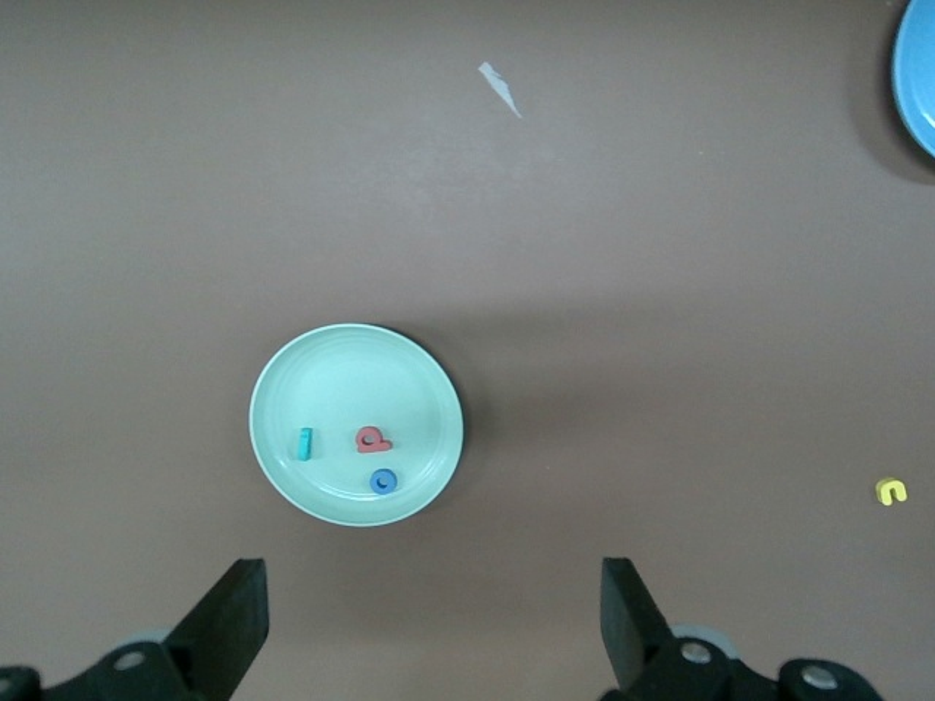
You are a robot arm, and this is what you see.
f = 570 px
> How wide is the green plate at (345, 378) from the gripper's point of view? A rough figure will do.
8 inches
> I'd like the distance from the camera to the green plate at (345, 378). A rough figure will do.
21 inches
